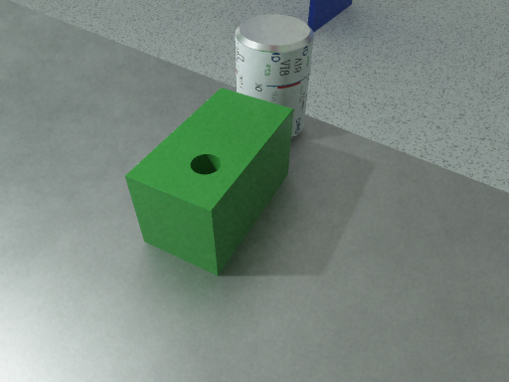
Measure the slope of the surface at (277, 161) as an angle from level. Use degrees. 90
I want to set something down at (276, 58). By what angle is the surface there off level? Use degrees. 90
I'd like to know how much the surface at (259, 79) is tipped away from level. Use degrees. 90
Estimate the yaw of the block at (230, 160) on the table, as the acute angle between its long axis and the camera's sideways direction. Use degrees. 62
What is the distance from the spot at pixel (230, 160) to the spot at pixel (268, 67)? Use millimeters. 117
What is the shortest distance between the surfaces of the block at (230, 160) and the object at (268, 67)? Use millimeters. 28
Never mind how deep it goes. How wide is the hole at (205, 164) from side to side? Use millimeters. 23
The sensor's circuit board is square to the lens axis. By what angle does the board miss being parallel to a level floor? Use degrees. 45
